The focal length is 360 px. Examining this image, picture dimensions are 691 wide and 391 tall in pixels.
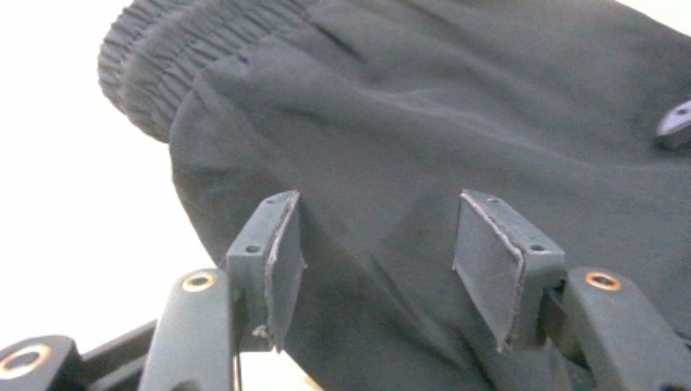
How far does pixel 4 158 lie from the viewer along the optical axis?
0.525ft

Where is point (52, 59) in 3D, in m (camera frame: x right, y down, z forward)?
(-0.160, -0.075, 0.192)

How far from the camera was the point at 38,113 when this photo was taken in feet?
0.573

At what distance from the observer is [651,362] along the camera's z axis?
0.153 ft

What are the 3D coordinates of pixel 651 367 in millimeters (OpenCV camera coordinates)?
(40, 22, 46)

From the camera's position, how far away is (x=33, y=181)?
159 millimetres

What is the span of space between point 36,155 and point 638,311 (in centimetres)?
22.3

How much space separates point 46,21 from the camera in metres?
0.206

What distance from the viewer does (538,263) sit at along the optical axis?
0.067 m

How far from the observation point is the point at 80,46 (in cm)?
19.8

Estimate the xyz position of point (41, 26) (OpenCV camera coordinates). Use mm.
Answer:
(-176, -98, 203)

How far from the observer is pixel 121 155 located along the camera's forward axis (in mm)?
170

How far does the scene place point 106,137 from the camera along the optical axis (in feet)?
0.570
